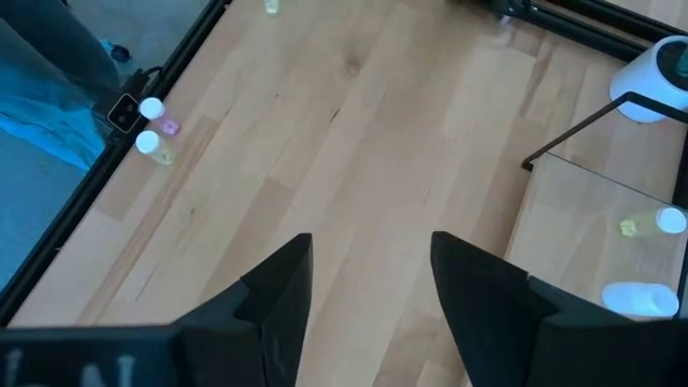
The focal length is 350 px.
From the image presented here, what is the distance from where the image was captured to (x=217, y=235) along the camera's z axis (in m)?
0.450

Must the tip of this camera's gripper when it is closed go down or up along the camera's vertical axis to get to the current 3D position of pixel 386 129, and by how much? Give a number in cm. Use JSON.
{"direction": "up", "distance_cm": 10.5}

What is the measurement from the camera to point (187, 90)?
1.663 feet

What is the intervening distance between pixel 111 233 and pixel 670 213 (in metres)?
0.656

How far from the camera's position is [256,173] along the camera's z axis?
47.5cm

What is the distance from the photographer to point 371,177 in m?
0.478

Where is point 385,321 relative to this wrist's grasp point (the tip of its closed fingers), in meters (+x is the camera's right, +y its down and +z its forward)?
(0.041, 0.144, 0.318)

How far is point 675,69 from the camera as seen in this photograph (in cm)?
45.9

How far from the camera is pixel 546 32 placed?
0.553 meters

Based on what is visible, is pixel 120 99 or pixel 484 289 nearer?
pixel 484 289

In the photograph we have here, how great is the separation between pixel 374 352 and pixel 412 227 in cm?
16.2

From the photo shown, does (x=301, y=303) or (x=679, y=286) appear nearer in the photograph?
(x=301, y=303)

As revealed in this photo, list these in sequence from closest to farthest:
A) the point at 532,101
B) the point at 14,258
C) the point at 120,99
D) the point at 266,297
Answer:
the point at 266,297 → the point at 120,99 → the point at 532,101 → the point at 14,258

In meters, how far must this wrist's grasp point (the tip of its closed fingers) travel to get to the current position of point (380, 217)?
0.356

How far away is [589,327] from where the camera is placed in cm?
5.1

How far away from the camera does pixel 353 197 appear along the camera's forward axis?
47.0cm

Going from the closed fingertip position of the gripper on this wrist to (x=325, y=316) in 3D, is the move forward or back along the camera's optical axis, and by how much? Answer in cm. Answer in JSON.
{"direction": "forward", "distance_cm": 31.8}

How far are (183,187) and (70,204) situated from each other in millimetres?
147

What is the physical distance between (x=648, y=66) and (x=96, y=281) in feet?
2.547

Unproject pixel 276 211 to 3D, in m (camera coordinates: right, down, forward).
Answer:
(-0.088, 0.028, 0.461)

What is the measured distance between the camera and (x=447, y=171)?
483 millimetres

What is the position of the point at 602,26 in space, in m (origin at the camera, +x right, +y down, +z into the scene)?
(0.419, -0.264, 0.554)

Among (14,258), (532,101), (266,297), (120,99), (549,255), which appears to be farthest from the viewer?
(14,258)

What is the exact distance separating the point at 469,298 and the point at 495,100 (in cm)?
50.4

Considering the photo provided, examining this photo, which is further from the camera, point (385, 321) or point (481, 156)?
point (481, 156)

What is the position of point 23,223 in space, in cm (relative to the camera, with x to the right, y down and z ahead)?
(-113.6, 11.8, 121.6)

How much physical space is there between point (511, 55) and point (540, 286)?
1.865ft
